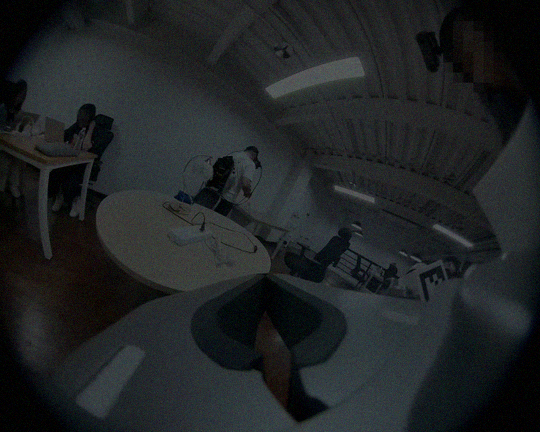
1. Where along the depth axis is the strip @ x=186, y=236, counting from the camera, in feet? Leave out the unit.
1.4
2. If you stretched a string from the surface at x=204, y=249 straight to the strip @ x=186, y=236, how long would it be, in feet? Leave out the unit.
0.3
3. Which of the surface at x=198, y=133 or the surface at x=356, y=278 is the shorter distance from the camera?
surface at x=198, y=133
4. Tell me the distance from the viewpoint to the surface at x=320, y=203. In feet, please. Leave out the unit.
15.3
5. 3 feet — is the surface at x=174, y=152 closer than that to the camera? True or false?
False
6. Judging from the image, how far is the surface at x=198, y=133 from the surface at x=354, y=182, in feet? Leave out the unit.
11.3
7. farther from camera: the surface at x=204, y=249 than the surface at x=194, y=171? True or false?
False
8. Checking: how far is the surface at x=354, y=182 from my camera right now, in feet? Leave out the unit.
9.1
